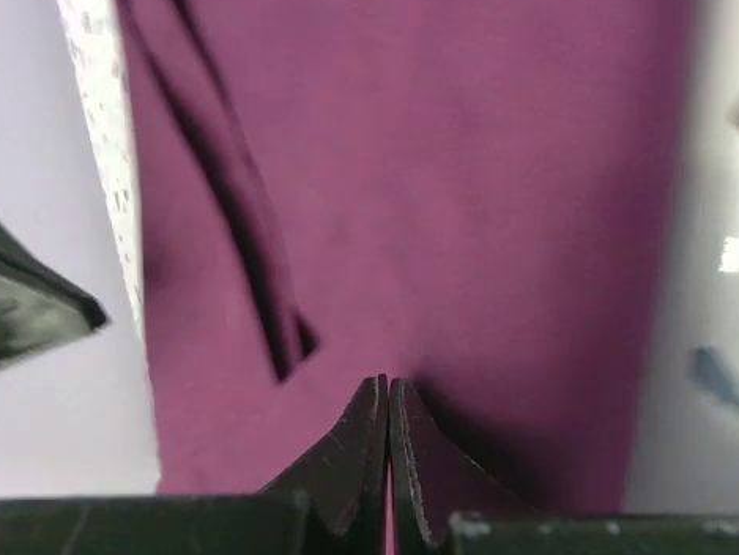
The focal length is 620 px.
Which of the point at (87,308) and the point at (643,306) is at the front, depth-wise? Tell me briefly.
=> Pretty sure it's the point at (643,306).
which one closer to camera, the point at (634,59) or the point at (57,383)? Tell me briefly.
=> The point at (634,59) is closer.
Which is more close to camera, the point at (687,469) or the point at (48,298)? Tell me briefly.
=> The point at (687,469), I think.
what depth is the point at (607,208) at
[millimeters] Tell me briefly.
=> Close to 108mm.
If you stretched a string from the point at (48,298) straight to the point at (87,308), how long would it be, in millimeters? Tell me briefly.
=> It's about 16mm.
